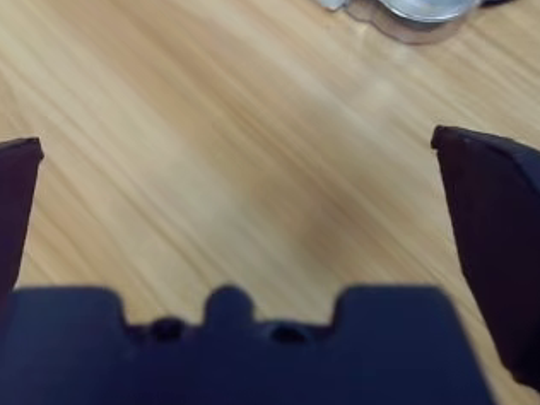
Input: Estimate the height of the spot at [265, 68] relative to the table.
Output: Its height is 0.0 cm.
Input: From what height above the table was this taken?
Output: It's 29.2 cm up.
